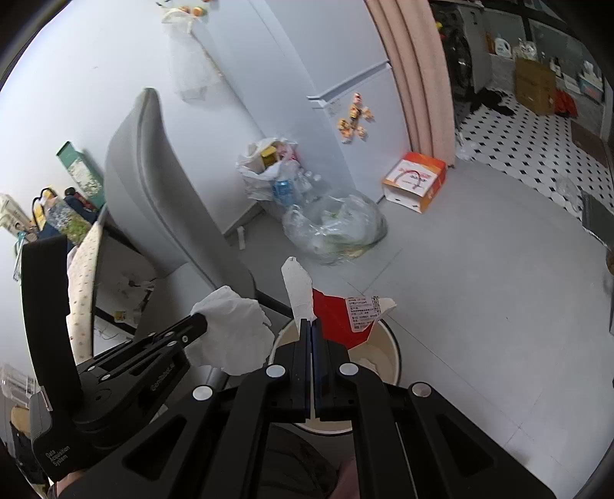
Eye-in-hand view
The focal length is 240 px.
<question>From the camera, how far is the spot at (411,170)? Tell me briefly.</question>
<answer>Depth: 92.9cm.</answer>
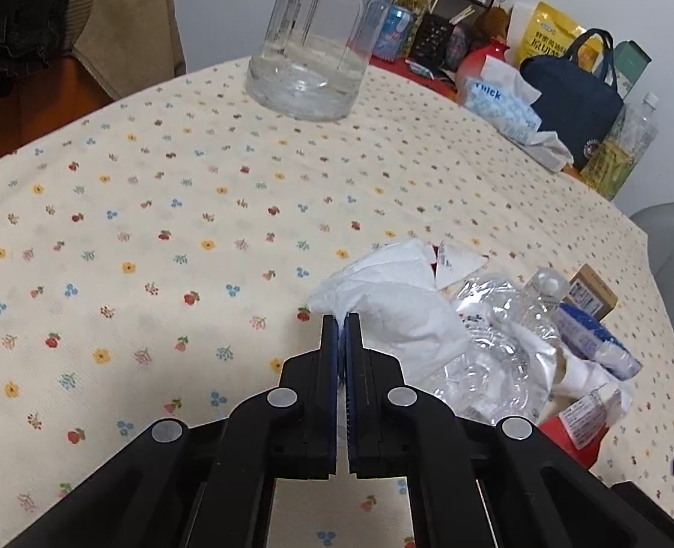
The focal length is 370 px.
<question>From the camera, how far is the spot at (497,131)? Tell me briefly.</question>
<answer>Depth: 52.5cm.</answer>
